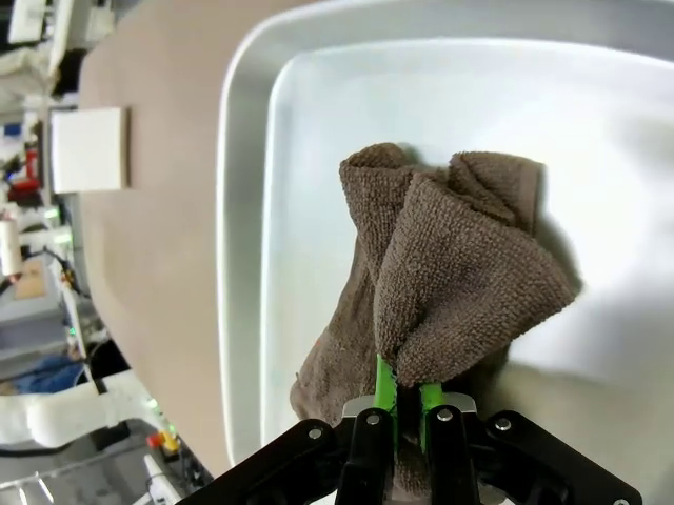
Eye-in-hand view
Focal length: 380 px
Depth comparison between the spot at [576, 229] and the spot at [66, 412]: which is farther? The spot at [66, 412]
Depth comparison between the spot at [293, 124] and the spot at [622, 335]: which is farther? The spot at [293, 124]
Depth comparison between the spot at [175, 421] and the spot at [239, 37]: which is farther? The spot at [175, 421]
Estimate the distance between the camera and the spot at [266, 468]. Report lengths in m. 0.083m
